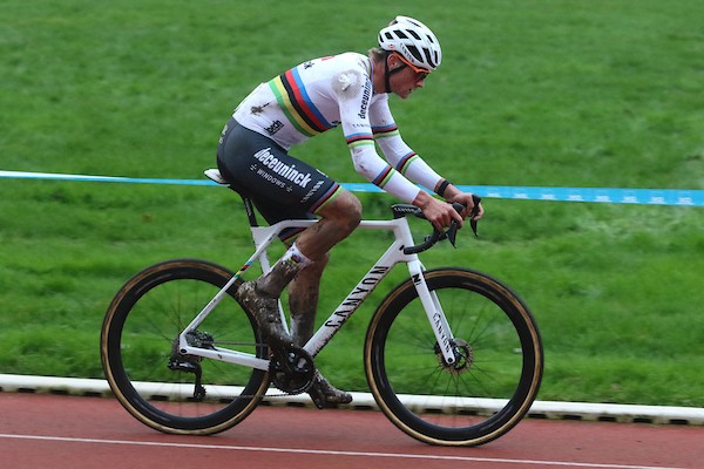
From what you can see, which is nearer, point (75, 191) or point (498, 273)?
point (498, 273)

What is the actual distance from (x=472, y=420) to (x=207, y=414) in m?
1.38

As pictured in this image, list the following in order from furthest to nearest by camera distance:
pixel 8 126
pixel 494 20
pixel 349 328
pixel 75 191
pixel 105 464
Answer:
pixel 494 20 > pixel 8 126 > pixel 75 191 > pixel 349 328 > pixel 105 464

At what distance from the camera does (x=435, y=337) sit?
1319 cm

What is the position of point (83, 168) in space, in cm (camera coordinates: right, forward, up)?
(-245, 2431, 61)

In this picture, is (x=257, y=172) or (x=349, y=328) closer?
(x=257, y=172)

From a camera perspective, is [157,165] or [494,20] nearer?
[157,165]

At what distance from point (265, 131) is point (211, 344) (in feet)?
4.36

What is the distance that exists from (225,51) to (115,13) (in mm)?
3571

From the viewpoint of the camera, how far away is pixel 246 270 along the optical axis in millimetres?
13430

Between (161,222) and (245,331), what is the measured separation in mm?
7695

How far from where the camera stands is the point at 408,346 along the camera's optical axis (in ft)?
45.3

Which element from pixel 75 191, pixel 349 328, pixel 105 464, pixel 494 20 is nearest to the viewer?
pixel 105 464

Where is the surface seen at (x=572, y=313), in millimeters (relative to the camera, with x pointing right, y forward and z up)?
(1432, 17297, -516)

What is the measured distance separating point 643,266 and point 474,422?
599 cm

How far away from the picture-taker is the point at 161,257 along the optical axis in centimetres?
1964

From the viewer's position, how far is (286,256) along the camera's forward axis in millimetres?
12984

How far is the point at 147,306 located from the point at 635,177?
10744 mm

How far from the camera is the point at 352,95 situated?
12.4 m

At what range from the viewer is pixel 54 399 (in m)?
14.7

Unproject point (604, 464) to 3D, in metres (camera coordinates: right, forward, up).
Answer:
(1.22, 12.84, -1.11)

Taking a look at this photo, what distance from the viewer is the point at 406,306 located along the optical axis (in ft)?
43.6

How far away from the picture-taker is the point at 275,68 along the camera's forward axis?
3150 centimetres
